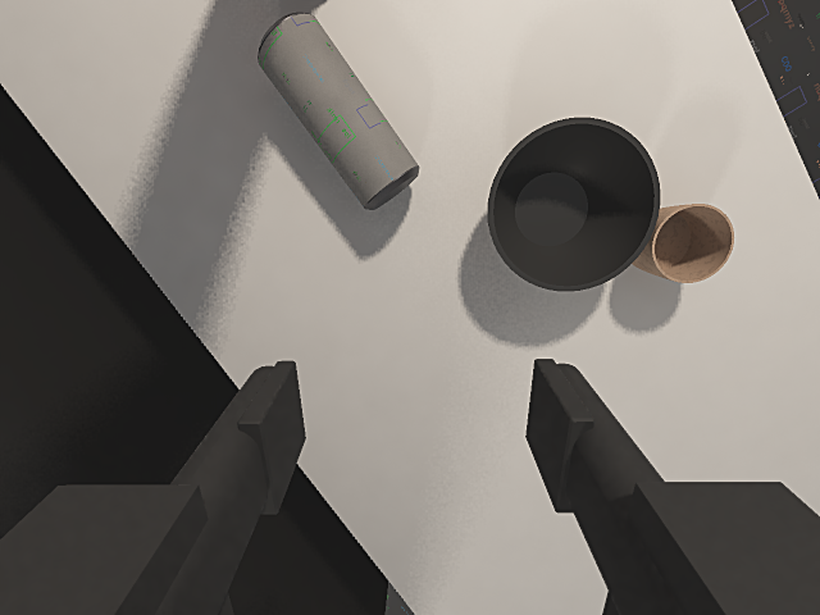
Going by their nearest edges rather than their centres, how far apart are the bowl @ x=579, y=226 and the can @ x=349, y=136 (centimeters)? 5.6
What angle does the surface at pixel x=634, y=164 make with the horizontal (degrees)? 77
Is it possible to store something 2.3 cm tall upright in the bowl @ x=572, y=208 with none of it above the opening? yes
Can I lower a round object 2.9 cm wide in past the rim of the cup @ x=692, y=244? yes
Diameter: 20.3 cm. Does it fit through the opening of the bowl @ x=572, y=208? no
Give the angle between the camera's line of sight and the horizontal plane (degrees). 77
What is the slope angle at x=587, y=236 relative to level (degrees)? 50
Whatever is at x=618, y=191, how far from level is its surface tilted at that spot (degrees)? 59
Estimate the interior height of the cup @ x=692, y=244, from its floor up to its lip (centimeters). 4.2
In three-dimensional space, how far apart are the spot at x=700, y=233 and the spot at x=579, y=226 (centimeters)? 9.1
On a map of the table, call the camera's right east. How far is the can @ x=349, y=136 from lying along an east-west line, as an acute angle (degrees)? 54
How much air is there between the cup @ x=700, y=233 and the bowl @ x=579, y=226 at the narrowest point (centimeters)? 0.6
